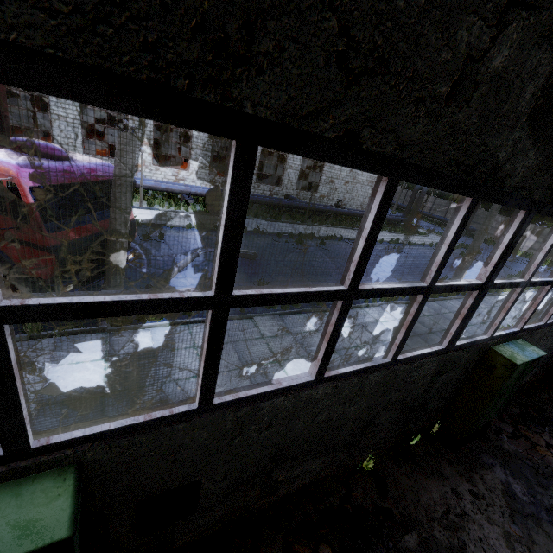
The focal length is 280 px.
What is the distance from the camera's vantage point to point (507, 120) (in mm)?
2520

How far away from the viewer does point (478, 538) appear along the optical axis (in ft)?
14.9

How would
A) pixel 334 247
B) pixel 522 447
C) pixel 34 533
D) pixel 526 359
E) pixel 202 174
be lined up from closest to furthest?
1. pixel 34 533
2. pixel 526 359
3. pixel 522 447
4. pixel 334 247
5. pixel 202 174

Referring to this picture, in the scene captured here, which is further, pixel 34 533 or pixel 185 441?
pixel 185 441

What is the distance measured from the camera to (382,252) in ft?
66.9

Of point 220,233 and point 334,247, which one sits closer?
point 220,233

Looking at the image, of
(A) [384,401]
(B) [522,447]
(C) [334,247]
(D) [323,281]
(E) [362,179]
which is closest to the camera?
(A) [384,401]

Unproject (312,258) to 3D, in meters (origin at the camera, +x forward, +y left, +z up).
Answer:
(15.69, -2.03, 1.00)

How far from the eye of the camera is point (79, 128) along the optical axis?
19.0 meters

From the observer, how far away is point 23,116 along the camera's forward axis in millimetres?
27562

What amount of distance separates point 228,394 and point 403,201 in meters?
56.9

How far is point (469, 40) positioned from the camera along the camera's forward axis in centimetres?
195

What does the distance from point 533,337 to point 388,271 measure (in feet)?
34.0

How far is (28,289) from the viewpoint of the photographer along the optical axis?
20.1 feet

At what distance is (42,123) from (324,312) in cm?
3536

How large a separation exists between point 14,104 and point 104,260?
60.9 metres

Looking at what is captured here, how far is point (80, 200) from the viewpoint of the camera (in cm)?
790

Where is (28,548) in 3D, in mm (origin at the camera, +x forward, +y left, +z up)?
(1675, 1499, -1646)

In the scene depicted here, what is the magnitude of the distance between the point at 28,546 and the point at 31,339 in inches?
242

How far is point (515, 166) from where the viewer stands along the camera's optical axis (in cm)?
291

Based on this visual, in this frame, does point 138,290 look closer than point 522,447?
Yes

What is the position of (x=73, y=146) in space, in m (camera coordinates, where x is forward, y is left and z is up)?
(19.27, 14.18, 9.06)

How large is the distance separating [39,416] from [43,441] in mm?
3973
